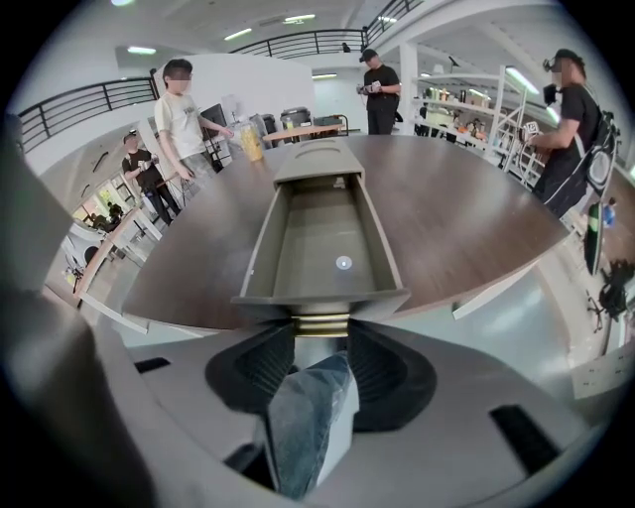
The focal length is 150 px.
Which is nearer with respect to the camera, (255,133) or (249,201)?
(249,201)

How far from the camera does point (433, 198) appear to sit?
0.234 meters

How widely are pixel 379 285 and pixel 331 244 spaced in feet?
0.198

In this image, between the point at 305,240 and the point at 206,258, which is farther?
the point at 206,258

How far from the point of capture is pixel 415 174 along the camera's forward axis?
303 mm

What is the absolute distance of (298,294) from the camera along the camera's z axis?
0.129 metres

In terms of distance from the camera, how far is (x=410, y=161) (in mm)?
361

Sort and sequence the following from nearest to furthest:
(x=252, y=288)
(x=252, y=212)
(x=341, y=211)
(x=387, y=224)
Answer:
(x=252, y=288), (x=341, y=211), (x=387, y=224), (x=252, y=212)

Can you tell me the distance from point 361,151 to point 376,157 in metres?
0.081

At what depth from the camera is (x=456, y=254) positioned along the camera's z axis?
0.517 ft

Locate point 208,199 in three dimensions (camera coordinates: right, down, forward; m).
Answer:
(-0.317, -0.141, 0.359)

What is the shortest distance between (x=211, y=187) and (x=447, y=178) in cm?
71.6

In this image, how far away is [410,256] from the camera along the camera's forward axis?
0.545ft

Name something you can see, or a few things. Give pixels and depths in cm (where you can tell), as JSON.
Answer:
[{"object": "brass handle", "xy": [322, 324]}, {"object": "grey-green drawer", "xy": [319, 233], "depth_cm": 15.7}]

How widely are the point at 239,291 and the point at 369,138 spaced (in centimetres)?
77.4

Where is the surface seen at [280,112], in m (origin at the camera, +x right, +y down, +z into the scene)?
(-0.907, -3.133, 2.663)

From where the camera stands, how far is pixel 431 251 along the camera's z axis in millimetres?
166

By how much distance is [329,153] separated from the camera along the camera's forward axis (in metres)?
0.236
